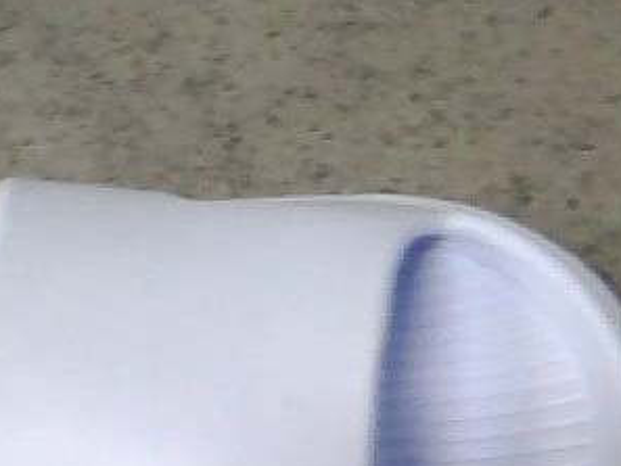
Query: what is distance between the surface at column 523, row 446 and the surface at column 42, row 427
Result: 85 millimeters.
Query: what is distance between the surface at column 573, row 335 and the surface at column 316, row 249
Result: 51 millimeters.
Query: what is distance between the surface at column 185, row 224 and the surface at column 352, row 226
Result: 33 millimeters.
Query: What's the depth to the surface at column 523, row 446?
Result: 182 millimeters.
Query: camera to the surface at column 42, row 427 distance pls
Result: 178 millimeters.
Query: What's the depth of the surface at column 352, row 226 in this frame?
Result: 199 millimeters.
